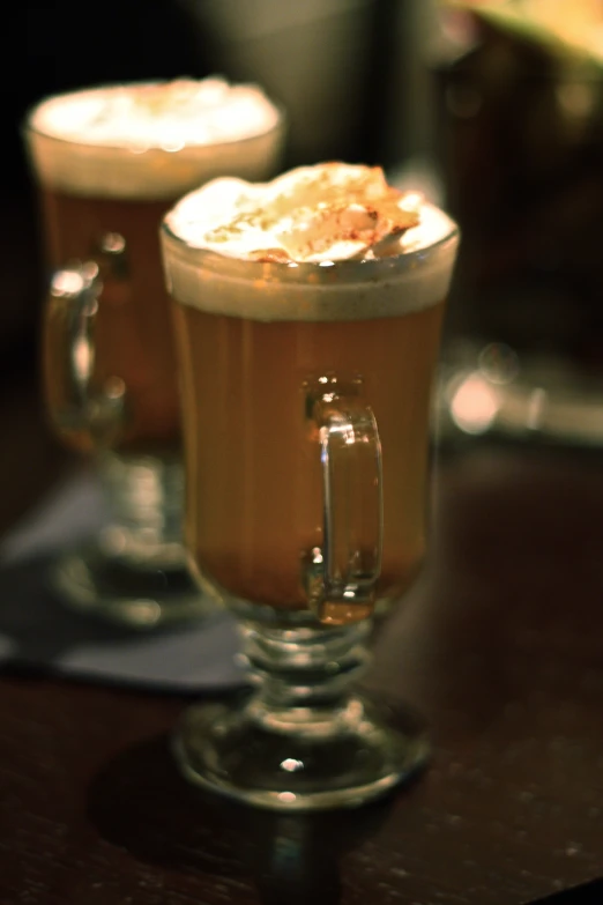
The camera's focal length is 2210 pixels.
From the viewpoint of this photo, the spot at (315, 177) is 593 millimetres away.
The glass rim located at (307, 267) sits 558 millimetres from the camera.
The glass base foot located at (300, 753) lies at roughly 618 millimetres from the camera.
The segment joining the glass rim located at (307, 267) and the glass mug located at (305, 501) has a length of 66 millimetres.
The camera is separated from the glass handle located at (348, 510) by 554 millimetres.
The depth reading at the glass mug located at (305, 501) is 586 millimetres.
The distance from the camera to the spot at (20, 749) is 612 millimetres.
